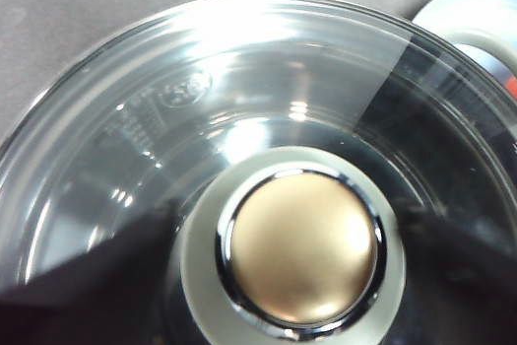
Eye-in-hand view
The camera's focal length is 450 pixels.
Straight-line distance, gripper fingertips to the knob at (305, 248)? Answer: It measures 0.9 inches.
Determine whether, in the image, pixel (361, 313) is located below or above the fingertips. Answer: Pixel (361, 313) appears below the fingertips in the image.
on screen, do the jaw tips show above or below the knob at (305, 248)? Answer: The jaw tips appear above the knob at (305, 248) in the photo.
